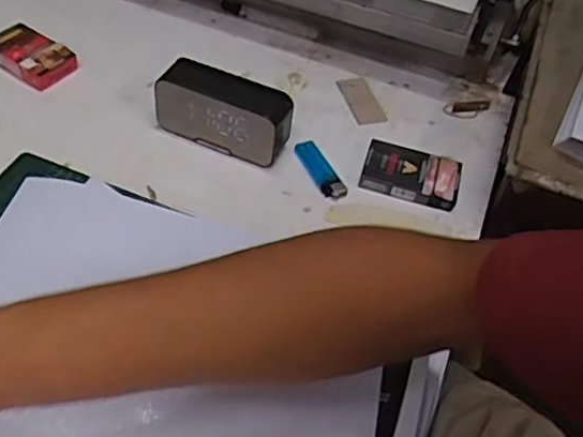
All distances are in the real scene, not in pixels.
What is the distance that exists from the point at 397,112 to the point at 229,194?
247mm

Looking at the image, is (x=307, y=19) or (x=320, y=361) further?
(x=307, y=19)

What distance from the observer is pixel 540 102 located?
2.200ft

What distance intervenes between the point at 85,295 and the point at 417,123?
53.1 cm

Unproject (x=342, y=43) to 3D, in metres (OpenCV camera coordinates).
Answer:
(0.067, -0.232, 0.868)

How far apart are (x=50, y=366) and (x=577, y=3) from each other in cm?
77.6

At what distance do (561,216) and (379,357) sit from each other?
0.319m

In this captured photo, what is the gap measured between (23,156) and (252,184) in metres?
0.241

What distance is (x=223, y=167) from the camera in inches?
27.21

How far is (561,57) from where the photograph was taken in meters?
0.749

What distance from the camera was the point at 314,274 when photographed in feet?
1.131

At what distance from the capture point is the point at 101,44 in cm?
80.0

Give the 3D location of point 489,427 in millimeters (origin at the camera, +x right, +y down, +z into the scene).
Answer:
(189, 200, 631)

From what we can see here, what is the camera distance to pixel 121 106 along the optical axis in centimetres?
75.0

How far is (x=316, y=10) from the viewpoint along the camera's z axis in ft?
2.637

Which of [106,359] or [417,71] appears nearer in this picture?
[106,359]

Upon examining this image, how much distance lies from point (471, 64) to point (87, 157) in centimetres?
49.7

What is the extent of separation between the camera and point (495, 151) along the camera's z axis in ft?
2.483

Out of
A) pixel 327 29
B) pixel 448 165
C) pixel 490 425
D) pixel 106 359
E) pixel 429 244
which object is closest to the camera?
pixel 106 359

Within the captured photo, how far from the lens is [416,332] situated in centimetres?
36.1

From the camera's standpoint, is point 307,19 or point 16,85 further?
point 307,19

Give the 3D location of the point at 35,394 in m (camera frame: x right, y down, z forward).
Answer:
(-0.129, 0.089, 0.325)

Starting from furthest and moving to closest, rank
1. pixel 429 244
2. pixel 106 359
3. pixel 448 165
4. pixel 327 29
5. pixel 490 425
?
1. pixel 327 29
2. pixel 448 165
3. pixel 490 425
4. pixel 429 244
5. pixel 106 359
